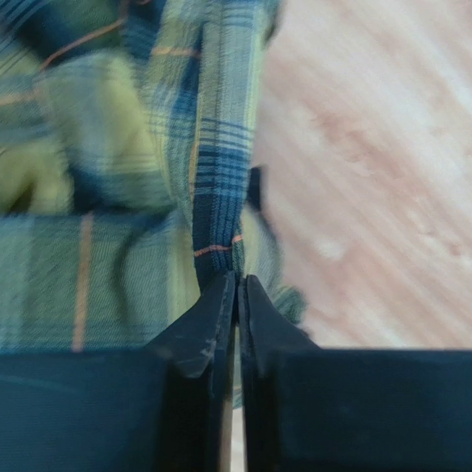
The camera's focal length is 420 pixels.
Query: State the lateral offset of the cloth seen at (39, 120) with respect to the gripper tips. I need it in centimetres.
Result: 10.8cm left
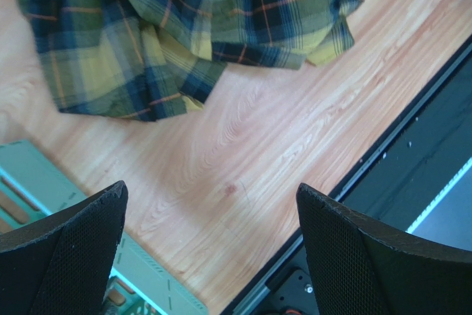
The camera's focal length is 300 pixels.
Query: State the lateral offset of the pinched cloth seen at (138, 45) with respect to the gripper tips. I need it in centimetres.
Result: 8.0cm left
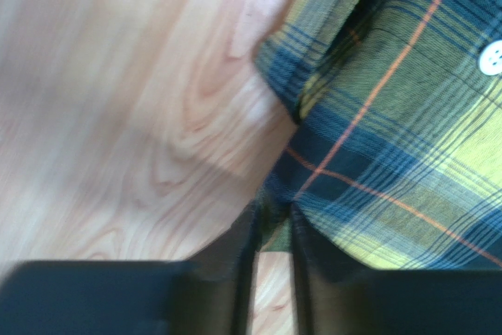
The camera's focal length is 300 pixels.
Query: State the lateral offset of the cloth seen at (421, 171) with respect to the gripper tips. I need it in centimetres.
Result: 8.5cm right
